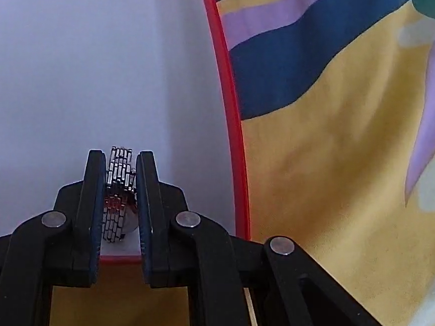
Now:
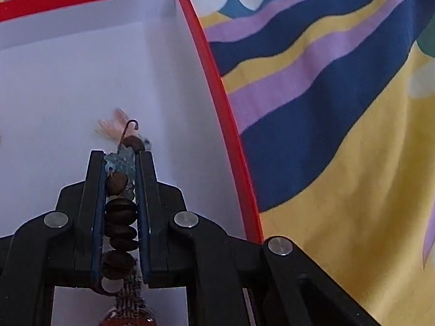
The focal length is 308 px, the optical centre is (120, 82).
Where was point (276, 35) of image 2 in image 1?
out of view
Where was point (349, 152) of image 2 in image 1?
[333, 76]
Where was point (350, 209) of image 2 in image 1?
[333, 128]
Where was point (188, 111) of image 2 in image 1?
[185, 25]
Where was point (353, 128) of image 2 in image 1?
[338, 55]
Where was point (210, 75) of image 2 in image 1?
out of view
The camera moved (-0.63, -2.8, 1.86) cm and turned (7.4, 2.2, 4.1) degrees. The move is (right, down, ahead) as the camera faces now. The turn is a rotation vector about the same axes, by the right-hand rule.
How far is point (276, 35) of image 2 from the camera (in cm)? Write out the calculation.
Match in image 1: out of view, so can't triangulate
Depth by eye ≈ 17.6 cm
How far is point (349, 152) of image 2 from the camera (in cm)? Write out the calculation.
Match in image 1: (333, 76)
Lens distortion: too large to triangulate
Depth by eye ≈ 11.6 cm
